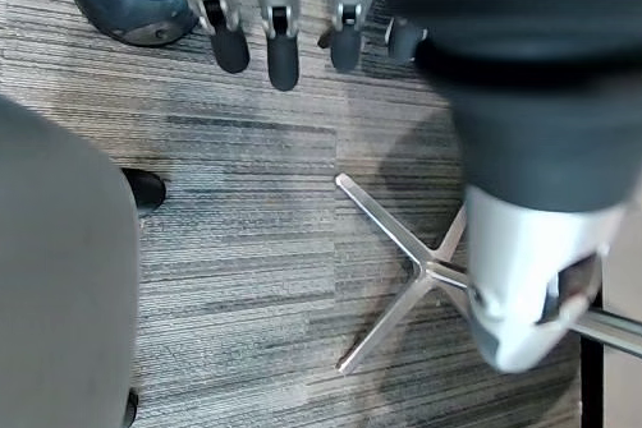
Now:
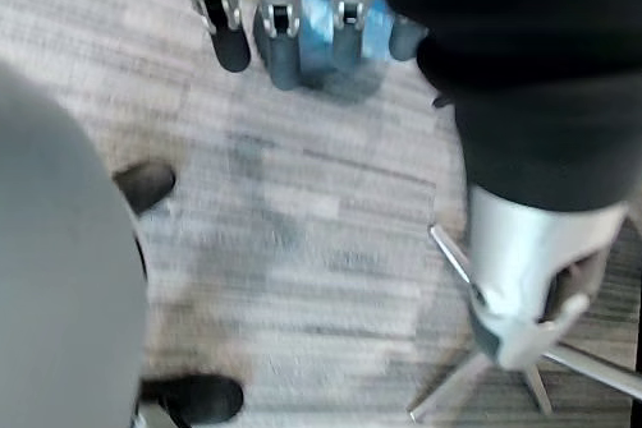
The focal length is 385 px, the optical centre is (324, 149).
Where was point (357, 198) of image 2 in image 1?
[244, 161]
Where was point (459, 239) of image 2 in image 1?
[370, 184]
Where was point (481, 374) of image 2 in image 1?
[412, 314]
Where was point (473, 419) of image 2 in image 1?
[410, 359]
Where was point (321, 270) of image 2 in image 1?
[213, 243]
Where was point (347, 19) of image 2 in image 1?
on the gripper
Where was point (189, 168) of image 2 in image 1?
hidden
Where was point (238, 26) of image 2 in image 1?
on the gripper
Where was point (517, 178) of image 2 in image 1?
on the gripper
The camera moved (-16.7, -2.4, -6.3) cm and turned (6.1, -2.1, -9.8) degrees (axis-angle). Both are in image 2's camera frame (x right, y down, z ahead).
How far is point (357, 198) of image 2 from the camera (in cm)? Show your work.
Match in image 1: (244, 161)
Lens distortion: small
With the camera's turn undone = (244, 161) rotated by (-6.1, 2.1, 9.8) degrees = (254, 189)
Parallax in x = 254 - 357 = -103 px
Pixels from centre = 254 - 324 = -70 px
Depth = (focal length × move right - pixels from centre × move ahead) / parallax = (385 × (-16.7) - (-70) × (-6.3)) / (-103) = (-6429.5 - 441) / (-103) = -6870.5 / (-103) = 66.7 cm
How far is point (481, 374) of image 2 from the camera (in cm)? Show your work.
Match in image 1: (412, 314)
Lens distortion: small
With the camera's turn undone = (412, 314) rotated by (-6.1, 2.1, 9.8) degrees = (397, 381)
Parallax in x = 397 - 481 = -84 px
Pixels from centre = 397 - 324 = 73 px
Depth = (focal length × move right - pixels from centre × move ahead) / parallax = (385 × (-16.7) - 73 × (-6.3)) / (-84) = (-6429.5 - (-459.9)) / (-84) = -5969.6 / (-84) = 71.1 cm
